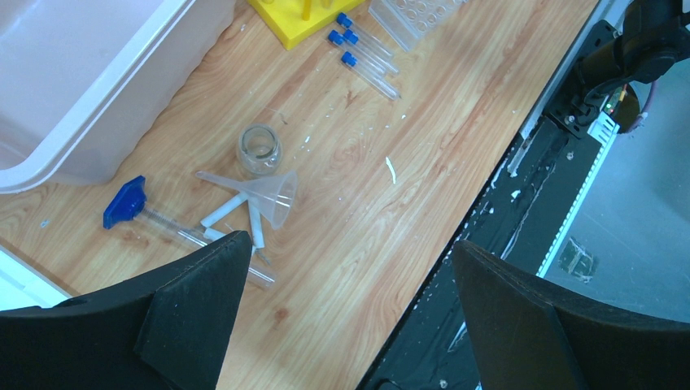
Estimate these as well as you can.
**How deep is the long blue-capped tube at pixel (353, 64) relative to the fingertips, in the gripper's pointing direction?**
approximately 31.9 centimetres

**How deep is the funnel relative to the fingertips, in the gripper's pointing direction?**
approximately 15.8 centimetres

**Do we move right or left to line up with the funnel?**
left

